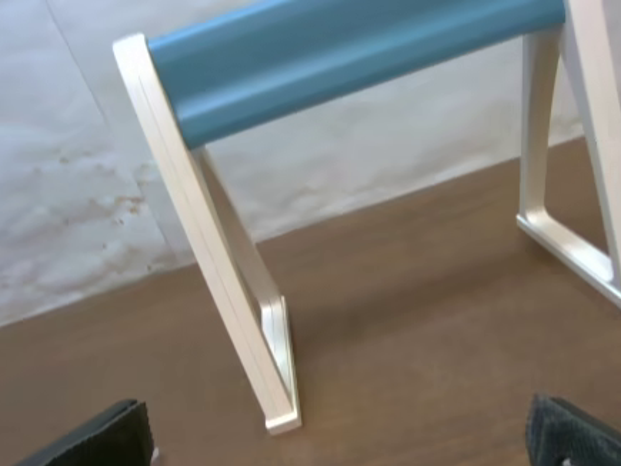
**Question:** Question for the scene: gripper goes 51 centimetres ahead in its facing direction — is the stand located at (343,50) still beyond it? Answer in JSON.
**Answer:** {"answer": false}

